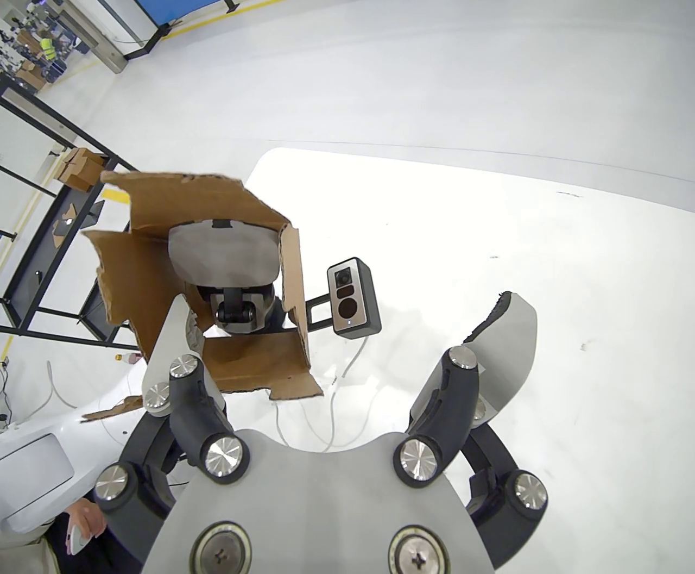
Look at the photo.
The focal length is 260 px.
the open carton located at column 179, row 212 depth value:
4.8 inches
the black rack located at column 49, row 229 depth (from camera):
39.3 inches
the spot at column 476, row 516 range from camera:
2.5 inches
the spot at column 60, row 285 compared to the spot at column 386, row 132, nearer:
The spot at column 386, row 132
sensor-to-spot at column 442, row 234 distance:
17.0 inches
